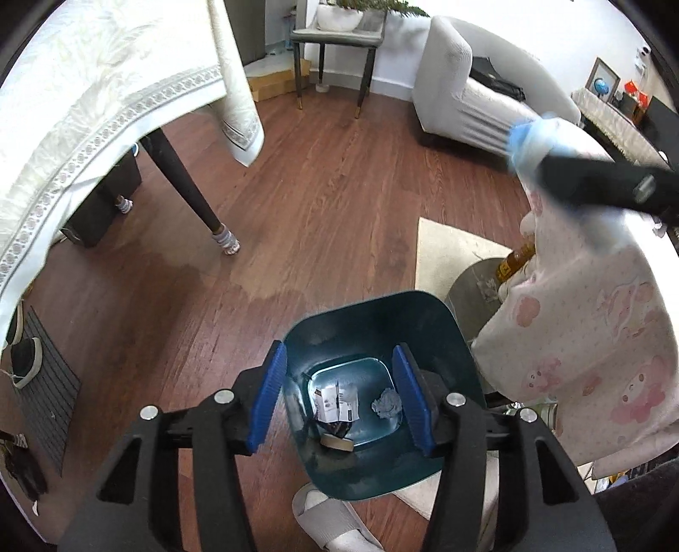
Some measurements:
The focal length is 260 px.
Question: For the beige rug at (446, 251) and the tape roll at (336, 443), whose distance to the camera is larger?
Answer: the beige rug

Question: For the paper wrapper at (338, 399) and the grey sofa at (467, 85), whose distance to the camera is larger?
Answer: the grey sofa

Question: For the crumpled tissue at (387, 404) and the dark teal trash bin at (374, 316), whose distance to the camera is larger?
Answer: the crumpled tissue

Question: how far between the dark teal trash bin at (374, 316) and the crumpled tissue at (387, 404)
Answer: 23.0 cm

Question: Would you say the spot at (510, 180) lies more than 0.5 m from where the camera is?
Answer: yes

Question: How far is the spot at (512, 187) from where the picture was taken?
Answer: 96.7 cm

